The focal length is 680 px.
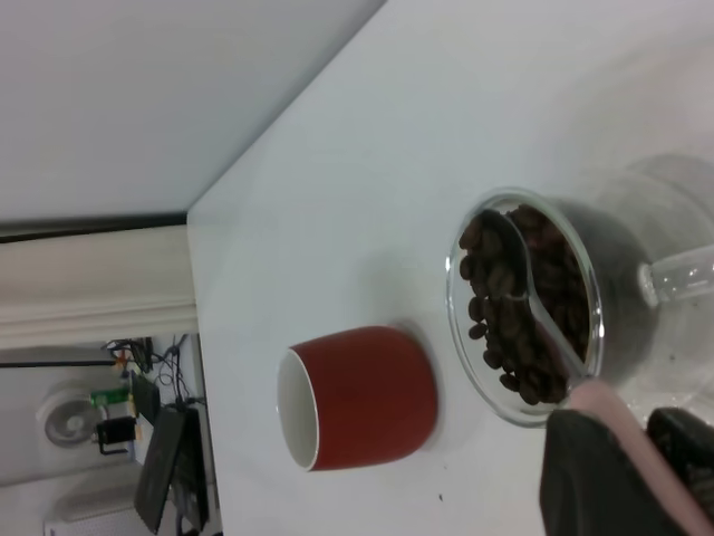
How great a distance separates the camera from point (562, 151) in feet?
1.09

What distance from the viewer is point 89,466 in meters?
3.27

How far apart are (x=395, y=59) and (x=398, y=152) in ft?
0.21

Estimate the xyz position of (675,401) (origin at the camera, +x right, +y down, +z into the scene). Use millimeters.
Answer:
(136, 54, 288)

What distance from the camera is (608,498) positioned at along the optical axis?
3.70 inches

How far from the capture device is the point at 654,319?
29.1cm

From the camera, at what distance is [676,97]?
27.4 cm

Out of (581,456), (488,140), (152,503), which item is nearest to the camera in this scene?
(581,456)

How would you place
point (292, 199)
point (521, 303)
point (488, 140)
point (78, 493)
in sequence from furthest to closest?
1. point (78, 493)
2. point (292, 199)
3. point (488, 140)
4. point (521, 303)

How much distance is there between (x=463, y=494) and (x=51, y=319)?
83.5 centimetres

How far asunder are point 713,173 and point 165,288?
975 millimetres

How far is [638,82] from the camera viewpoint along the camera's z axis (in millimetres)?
290

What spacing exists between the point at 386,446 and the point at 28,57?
0.41m

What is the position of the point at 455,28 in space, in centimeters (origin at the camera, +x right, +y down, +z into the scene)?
(6.2, -14.5, 40.3)

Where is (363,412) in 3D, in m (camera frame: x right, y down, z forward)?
(0.007, 0.086, 0.420)

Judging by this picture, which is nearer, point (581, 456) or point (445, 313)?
point (581, 456)

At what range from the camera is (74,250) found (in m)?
1.08

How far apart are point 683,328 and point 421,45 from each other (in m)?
0.25

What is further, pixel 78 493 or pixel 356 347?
pixel 78 493

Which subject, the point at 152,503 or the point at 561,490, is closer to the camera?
the point at 561,490

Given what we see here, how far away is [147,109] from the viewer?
0.67 meters

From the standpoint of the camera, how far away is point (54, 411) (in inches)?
124.60

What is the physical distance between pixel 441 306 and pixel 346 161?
16.9cm
